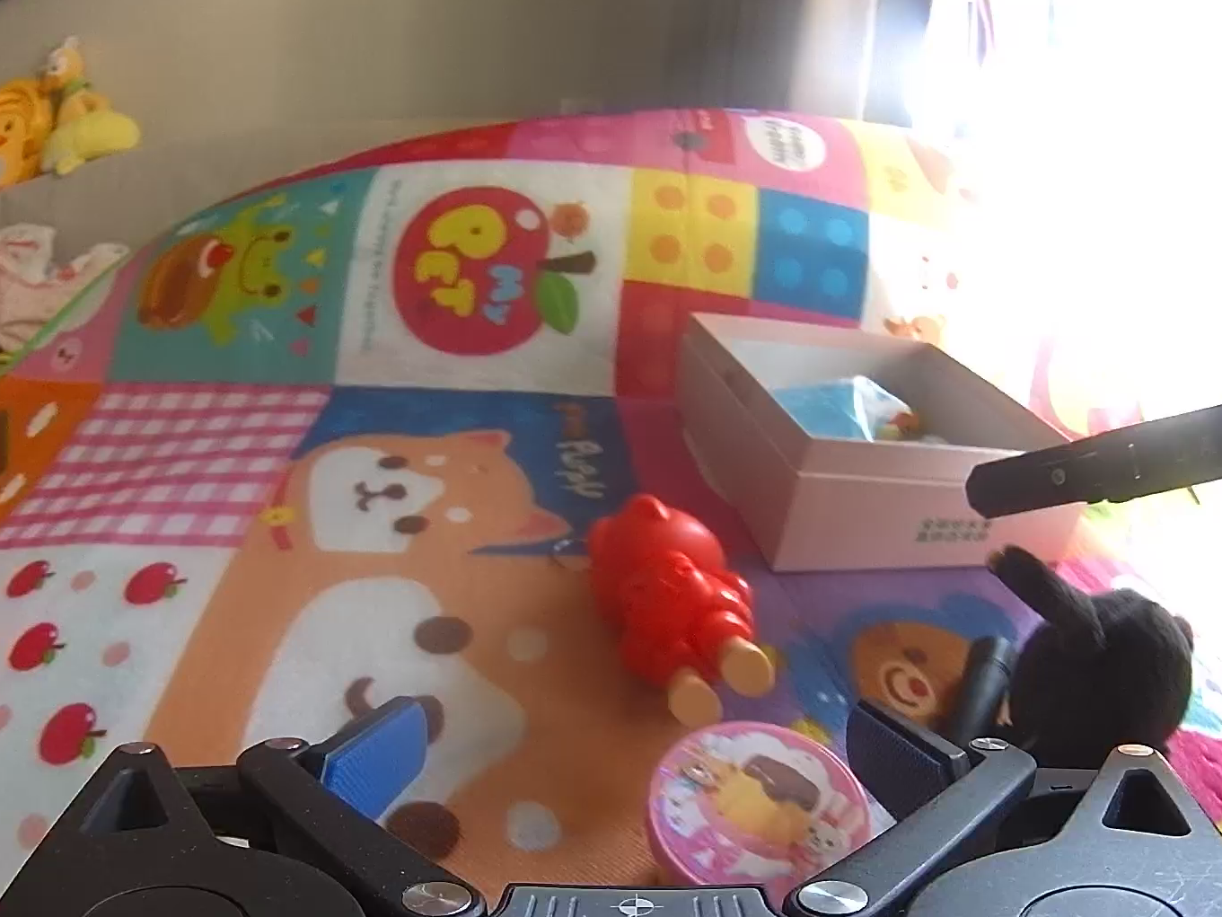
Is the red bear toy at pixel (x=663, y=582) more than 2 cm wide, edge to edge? Yes.
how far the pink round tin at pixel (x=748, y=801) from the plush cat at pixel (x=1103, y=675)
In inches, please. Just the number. 5.2
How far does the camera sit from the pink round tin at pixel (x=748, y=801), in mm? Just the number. 152
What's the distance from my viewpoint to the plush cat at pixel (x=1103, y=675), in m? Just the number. 0.179
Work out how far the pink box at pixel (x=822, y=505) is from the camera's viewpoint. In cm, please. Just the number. 28.9
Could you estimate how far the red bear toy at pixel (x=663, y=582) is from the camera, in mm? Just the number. 217
